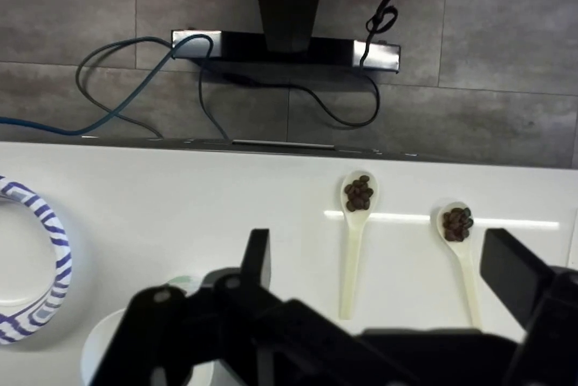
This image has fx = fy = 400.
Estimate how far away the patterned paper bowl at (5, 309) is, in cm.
34.5
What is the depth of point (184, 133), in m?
1.214
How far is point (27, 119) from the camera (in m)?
1.199
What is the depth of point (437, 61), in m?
1.204
